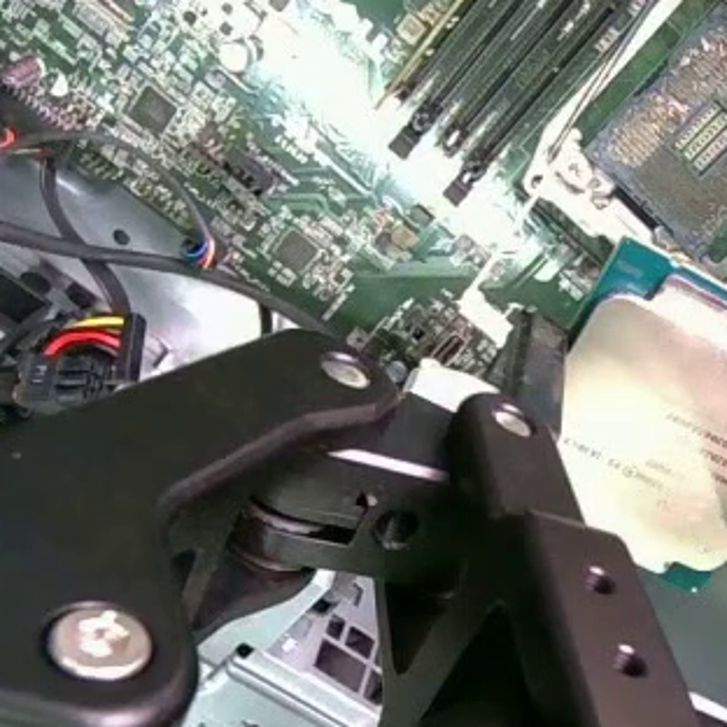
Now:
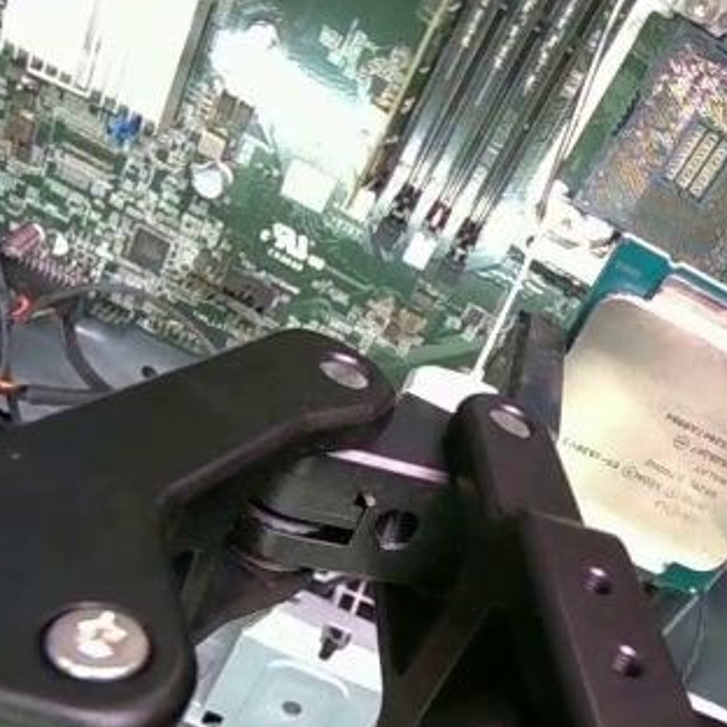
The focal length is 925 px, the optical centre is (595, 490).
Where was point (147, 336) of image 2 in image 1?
[131, 198]
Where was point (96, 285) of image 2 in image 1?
[90, 134]
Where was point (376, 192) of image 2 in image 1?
[401, 101]
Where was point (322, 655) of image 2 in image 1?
hidden
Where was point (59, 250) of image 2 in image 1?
[57, 91]
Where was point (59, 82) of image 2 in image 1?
out of view
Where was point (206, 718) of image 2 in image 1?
hidden
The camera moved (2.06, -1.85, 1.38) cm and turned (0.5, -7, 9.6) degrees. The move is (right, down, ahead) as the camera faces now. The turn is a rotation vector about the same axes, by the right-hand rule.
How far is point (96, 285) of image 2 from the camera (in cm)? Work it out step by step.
In image 1: (90, 134)
Lens distortion: small
Without the rotation = (90, 134) rotated by (-0.5, 7, -9.6) degrees = (182, 238)
Parallax in x = 182 − 96 = 86 px
Pixels from centre = 182 − 595 = -413 px
Depth = (focal length × move right − pixels from centre × move ahead) / parallax = (925 × 2.06 − (-413) × 1.38) / 86 = (1905.5 − (-569.94)) / 86 = 2475.44 / 86 = 28.8 cm
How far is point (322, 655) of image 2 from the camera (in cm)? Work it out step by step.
In image 1: hidden, so can't triangulate
Estimated depth ≈ 27.4 cm
